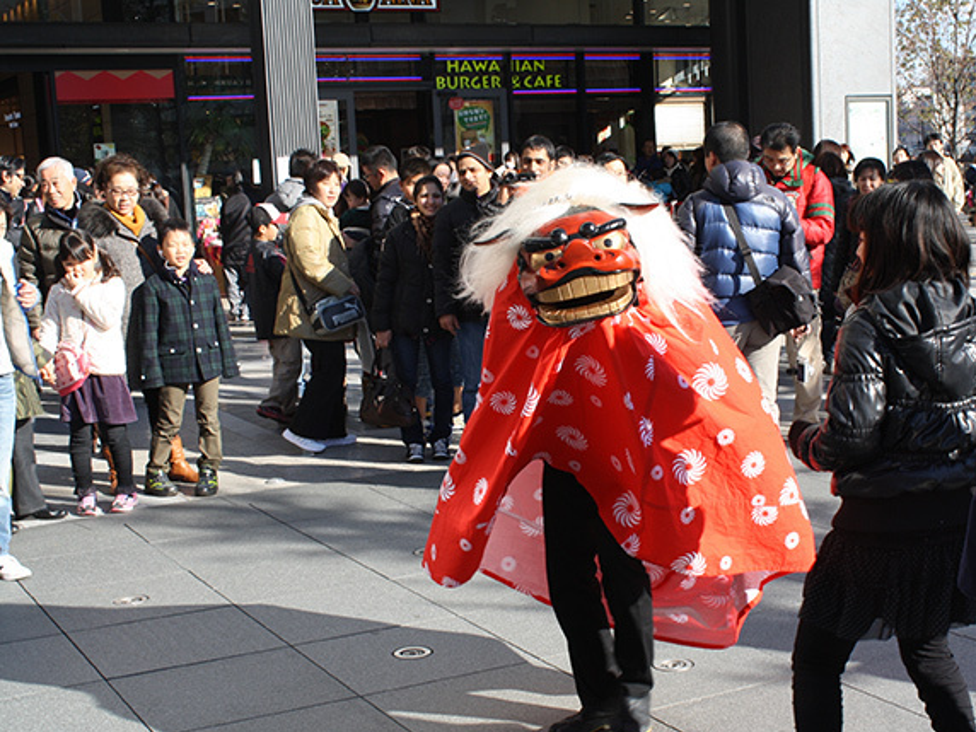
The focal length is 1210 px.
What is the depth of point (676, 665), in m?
4.35
